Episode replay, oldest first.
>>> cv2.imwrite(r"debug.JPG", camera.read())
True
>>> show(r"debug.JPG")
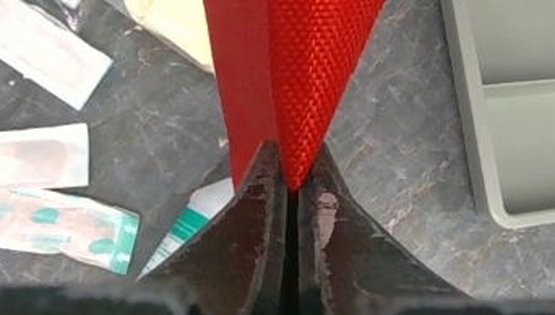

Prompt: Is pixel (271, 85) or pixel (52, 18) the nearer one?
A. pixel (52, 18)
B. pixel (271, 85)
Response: B

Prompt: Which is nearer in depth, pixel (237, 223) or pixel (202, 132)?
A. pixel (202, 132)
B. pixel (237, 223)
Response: B

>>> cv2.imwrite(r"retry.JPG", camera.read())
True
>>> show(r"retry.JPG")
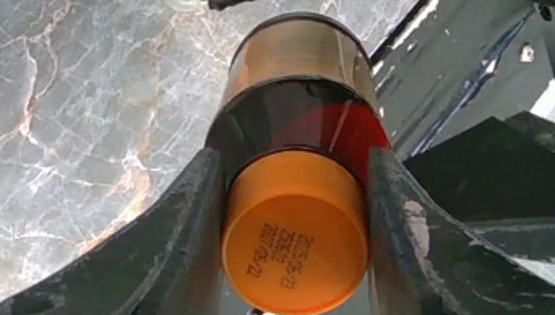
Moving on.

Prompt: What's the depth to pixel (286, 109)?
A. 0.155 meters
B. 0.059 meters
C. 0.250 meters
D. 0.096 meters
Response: A

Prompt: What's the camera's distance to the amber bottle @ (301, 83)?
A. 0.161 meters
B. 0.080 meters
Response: A

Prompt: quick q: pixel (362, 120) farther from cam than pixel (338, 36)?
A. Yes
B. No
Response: B

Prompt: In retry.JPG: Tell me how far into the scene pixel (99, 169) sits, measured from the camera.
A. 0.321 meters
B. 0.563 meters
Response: A

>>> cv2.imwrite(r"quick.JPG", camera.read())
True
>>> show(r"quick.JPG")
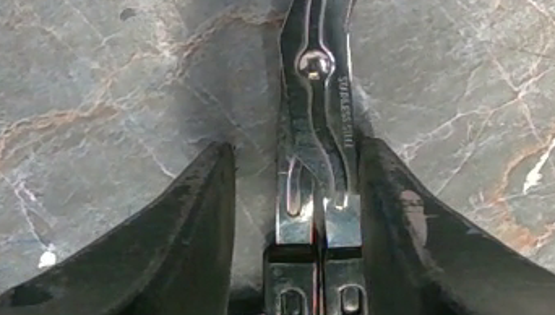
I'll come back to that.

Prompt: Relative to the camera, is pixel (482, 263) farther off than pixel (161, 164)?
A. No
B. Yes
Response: A

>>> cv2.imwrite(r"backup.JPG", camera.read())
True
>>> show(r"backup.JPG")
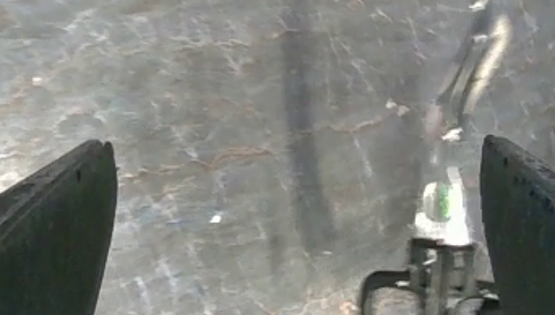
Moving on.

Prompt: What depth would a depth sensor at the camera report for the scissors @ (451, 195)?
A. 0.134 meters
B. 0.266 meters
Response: B

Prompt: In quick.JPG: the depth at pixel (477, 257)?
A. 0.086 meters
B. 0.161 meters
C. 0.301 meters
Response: A

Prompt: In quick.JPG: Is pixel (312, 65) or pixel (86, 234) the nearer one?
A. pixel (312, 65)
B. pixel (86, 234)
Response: A

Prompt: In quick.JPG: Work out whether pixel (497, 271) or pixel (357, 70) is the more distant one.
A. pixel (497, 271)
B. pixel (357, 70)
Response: B

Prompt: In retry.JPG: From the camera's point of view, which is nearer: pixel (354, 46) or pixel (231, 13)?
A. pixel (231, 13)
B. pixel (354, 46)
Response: B

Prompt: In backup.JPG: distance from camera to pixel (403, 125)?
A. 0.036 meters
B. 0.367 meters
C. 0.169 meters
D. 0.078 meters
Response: B

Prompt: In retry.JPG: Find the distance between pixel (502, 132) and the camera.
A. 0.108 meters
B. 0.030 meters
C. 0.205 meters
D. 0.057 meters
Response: C

